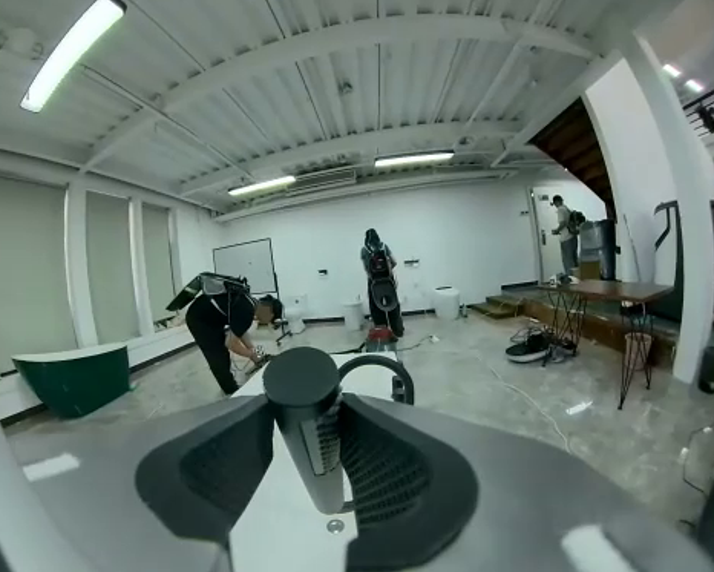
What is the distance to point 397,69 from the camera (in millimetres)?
1822

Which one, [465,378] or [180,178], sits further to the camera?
[180,178]

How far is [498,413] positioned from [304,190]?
4.29m

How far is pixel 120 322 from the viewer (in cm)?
226.7

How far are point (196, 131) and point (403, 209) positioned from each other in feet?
12.46

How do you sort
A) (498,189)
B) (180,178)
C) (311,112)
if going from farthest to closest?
(498,189)
(180,178)
(311,112)

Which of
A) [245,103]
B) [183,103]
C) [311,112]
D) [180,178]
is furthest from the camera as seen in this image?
[180,178]

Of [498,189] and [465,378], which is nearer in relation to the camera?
[465,378]

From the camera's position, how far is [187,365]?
2675 millimetres

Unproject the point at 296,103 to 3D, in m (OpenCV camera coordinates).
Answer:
(-0.597, -2.031, 2.098)

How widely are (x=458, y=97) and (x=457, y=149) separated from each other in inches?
40.70

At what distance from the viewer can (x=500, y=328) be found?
3183 millimetres

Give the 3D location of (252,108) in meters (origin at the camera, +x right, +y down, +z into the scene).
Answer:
(-1.075, -1.964, 1.973)

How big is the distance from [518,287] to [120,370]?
21.995 feet

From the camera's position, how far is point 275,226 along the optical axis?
4.70 metres

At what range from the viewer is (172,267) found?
135.21 inches

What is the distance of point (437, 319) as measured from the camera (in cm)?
414.3

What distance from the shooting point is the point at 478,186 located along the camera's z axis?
440.6 cm

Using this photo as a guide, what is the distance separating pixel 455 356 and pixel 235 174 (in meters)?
4.00

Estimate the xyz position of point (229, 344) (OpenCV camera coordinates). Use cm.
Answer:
(-112.2, 53.2, 182.8)

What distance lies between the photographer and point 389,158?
10.439 feet

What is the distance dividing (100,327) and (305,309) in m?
3.53

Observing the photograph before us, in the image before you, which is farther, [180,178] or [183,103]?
[180,178]
